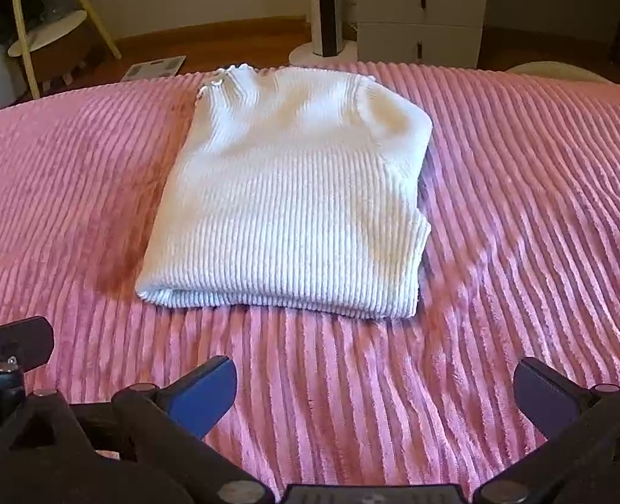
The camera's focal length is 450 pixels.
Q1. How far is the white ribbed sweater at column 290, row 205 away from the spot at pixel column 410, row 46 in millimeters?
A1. 1223 mm

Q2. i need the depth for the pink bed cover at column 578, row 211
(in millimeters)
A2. 326 mm

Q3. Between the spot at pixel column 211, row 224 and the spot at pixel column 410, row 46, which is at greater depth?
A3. the spot at pixel column 410, row 46

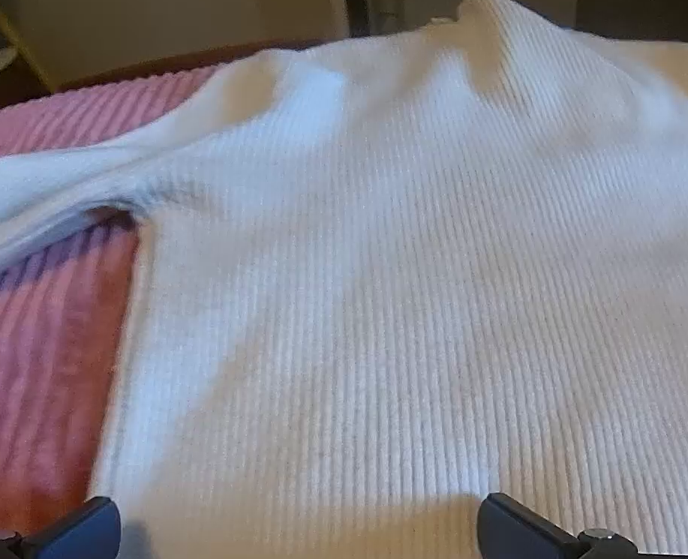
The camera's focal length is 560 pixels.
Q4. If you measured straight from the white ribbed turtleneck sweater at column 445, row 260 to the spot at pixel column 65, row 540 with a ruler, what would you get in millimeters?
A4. 156 mm

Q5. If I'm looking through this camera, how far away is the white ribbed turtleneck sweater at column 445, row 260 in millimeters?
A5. 205 mm

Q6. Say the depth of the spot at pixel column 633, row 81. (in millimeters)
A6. 290 mm

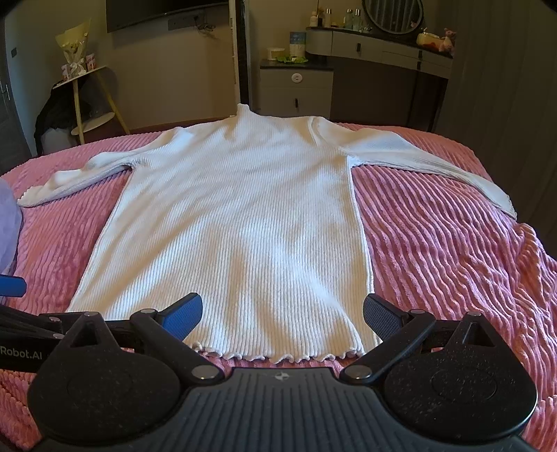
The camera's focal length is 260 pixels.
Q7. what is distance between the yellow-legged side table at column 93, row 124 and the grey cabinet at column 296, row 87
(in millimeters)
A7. 1498 mm

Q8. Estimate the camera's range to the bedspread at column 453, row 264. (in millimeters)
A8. 280 mm

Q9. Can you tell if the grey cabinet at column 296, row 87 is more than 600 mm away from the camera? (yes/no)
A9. yes

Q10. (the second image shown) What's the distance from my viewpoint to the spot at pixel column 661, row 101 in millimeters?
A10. 285 mm

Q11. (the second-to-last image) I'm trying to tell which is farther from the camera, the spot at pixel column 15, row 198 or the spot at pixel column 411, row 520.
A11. the spot at pixel column 15, row 198

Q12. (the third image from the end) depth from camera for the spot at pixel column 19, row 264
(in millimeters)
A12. 364 mm

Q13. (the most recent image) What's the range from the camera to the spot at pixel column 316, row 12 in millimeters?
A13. 1153 mm

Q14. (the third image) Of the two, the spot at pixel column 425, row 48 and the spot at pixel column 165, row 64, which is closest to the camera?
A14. the spot at pixel column 425, row 48

